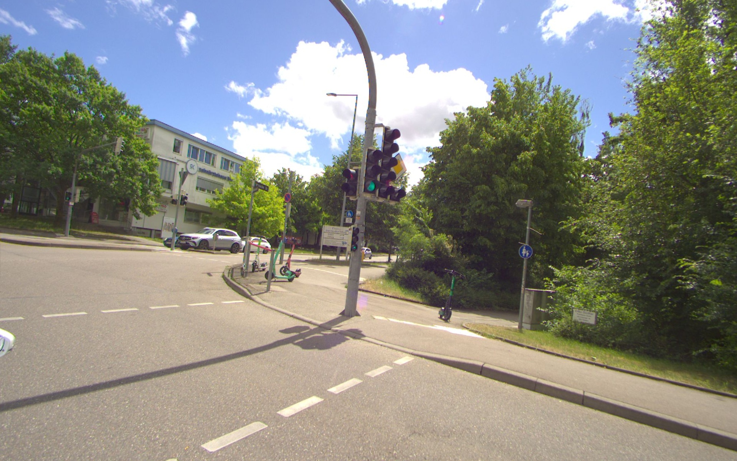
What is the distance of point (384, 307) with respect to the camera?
31.9 feet

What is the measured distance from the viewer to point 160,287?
8368mm

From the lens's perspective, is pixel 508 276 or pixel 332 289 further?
pixel 508 276

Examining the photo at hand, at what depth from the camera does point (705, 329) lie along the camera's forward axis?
28.7ft

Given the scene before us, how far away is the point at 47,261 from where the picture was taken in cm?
1045

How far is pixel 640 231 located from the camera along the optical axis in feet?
31.7

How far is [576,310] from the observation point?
409 inches

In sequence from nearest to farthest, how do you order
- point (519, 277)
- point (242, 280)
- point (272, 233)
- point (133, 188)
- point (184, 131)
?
point (242, 280) < point (519, 277) < point (133, 188) < point (184, 131) < point (272, 233)

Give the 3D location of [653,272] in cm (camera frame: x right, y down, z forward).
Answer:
(734, 78, 983)

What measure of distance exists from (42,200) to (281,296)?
54.6 m

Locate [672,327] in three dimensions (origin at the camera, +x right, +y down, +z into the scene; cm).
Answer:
(688, 190, 862)

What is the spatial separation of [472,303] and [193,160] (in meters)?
34.0

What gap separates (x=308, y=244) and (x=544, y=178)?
45838mm

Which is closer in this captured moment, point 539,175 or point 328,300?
point 328,300

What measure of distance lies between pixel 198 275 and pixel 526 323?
10390 mm

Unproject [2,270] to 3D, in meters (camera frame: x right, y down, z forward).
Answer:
(-7.95, 0.61, 8.18)

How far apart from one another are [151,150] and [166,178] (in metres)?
2.74

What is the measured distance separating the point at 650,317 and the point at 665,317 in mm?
341

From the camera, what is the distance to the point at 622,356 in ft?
25.7

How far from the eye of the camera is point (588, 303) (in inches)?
471

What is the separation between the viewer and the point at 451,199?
24.7m

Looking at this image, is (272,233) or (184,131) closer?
(184,131)

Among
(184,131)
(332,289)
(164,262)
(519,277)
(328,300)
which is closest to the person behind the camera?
(328,300)
